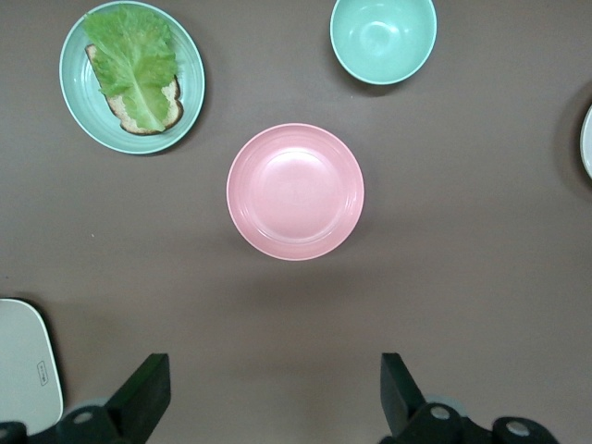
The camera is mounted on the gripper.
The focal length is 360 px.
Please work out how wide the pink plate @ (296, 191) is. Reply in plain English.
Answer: About 20 centimeters across.
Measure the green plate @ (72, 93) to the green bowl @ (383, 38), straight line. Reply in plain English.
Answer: Estimated: 44 centimeters.
